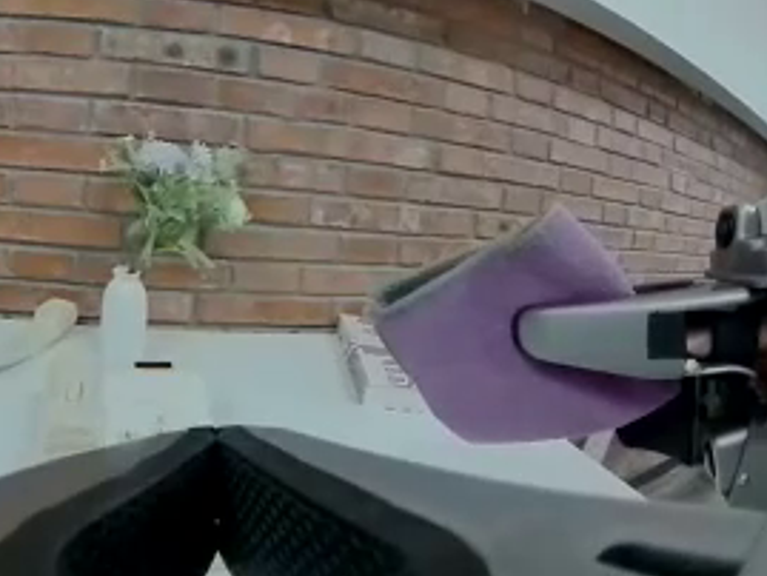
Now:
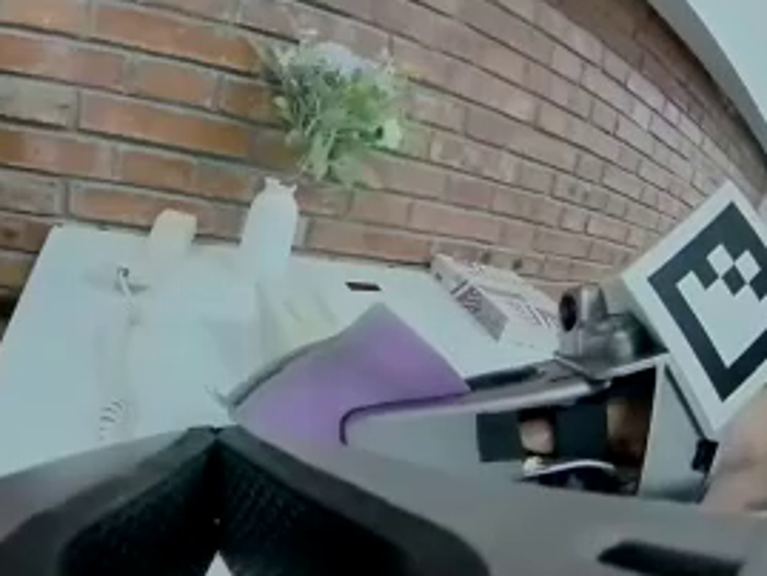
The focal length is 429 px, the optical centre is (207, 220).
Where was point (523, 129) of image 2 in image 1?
[422, 176]
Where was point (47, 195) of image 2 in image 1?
out of view
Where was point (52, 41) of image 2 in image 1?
out of view
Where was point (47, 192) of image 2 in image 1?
out of view
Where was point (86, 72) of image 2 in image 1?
out of view
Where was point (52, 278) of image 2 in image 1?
out of view
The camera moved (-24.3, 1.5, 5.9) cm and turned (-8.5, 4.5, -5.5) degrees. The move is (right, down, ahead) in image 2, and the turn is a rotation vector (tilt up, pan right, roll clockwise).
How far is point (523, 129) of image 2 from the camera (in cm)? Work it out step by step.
Match in image 1: (422, 176)
Lens distortion: too large to triangulate
Depth by eye ≈ 69.2 cm
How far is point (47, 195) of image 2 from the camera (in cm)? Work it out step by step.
Match in image 1: out of view, so can't triangulate
Depth by eye ≈ 55.6 cm
